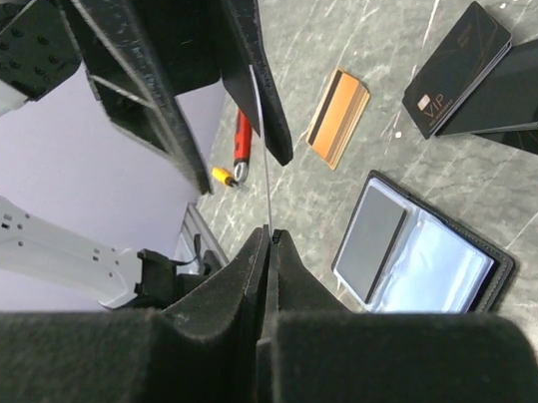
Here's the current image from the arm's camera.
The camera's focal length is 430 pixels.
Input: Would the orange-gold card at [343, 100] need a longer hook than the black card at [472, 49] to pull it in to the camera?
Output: yes
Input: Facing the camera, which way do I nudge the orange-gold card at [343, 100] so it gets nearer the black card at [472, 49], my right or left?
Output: left
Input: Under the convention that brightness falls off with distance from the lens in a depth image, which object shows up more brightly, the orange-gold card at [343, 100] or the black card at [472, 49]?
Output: the black card
